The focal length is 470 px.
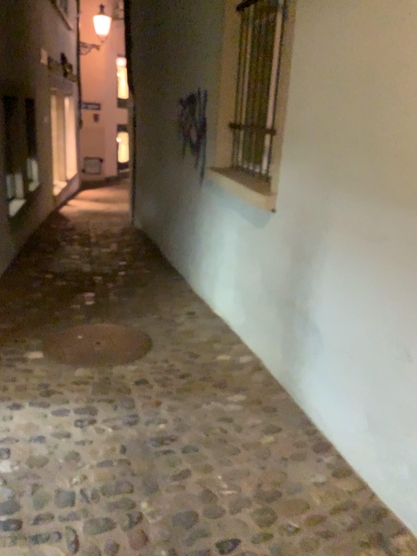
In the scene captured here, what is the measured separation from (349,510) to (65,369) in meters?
1.72

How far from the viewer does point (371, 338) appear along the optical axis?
182 centimetres

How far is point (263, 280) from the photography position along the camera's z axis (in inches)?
116

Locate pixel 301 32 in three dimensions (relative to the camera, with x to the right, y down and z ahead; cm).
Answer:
(46, -118, 232)

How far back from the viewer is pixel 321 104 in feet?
7.09

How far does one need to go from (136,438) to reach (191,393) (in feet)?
1.57

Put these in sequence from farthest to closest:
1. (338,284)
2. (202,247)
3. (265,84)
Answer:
(202,247) > (265,84) > (338,284)

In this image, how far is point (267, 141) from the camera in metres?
2.92

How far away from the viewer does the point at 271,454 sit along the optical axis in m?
2.04

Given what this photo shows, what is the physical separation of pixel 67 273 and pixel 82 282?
0.31m

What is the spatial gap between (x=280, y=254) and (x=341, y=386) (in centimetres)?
87

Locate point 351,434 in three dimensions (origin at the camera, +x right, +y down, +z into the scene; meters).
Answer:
(0.60, 0.68, 1.97)

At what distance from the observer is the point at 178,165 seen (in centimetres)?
493

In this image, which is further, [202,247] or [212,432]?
[202,247]

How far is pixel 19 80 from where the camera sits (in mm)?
4715

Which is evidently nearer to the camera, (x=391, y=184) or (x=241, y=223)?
(x=391, y=184)

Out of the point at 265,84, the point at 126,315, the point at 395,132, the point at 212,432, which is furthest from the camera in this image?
the point at 126,315

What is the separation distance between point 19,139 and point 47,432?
352cm

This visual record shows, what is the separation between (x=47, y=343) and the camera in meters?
3.08

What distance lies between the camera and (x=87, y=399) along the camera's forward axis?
2.43 meters

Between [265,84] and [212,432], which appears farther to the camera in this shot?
[265,84]

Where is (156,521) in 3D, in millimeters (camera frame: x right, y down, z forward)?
(-184, 893, 1687)

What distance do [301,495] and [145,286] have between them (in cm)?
280
